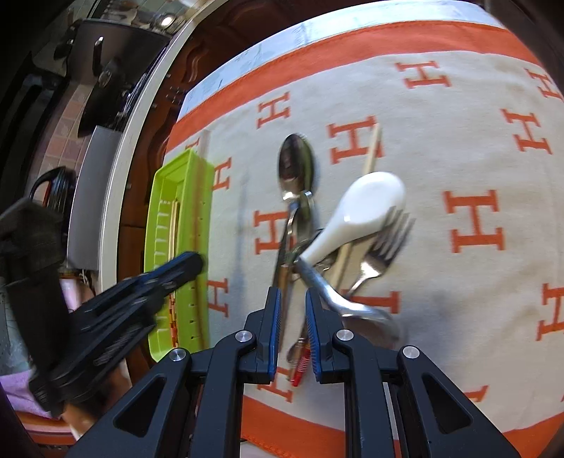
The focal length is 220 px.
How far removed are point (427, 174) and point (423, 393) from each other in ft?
0.474

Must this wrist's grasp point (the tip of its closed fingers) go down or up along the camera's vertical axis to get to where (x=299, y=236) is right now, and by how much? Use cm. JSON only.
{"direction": "up", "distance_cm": 4.1}

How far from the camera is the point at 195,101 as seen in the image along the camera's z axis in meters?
0.358

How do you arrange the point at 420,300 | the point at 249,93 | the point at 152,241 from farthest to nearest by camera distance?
the point at 152,241
the point at 249,93
the point at 420,300

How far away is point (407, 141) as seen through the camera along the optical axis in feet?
0.467

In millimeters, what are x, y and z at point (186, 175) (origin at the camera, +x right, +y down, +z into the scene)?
(-121, -77, 221)

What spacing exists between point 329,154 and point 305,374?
0.199 metres

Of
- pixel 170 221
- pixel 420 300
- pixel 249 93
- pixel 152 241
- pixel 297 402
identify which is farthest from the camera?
pixel 170 221

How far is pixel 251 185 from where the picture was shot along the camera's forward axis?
0.737 feet

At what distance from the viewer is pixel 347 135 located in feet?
0.560

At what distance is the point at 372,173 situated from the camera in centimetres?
15.0

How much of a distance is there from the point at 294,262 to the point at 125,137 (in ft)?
1.632

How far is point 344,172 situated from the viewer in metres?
0.170

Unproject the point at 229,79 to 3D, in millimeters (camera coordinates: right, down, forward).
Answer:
(-113, -295, 299)

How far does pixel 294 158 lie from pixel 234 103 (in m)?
0.188

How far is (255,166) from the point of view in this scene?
22.5 cm

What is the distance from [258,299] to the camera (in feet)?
0.677

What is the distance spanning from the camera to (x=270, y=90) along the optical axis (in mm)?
230

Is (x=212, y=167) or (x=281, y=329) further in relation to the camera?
(x=212, y=167)

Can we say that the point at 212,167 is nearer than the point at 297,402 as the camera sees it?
No

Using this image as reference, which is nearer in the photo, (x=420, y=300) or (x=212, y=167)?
(x=420, y=300)

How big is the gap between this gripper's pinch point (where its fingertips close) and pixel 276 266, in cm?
6.8

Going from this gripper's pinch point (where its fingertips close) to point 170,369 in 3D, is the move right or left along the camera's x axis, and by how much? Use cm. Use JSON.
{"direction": "left", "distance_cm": 4.2}

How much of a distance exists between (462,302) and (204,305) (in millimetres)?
263

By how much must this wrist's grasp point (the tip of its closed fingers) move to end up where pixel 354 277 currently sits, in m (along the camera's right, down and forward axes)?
(0.046, -0.010, 0.029)

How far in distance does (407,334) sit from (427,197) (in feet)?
0.331

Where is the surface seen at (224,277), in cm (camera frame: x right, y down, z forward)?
(-7.6, 4.0, 23.5)
